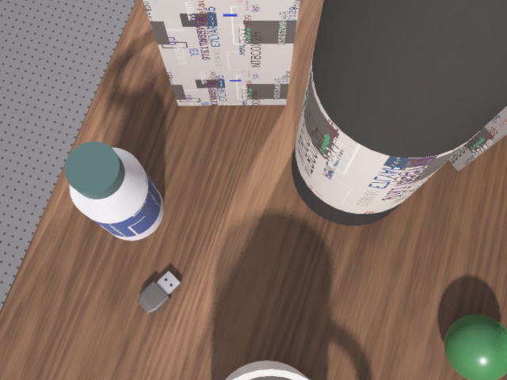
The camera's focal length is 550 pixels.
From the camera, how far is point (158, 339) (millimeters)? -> 377mm
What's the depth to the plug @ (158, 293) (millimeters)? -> 376mm
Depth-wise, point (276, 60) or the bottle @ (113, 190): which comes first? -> the bottle @ (113, 190)
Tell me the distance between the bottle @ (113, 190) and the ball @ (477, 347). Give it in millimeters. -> 236mm
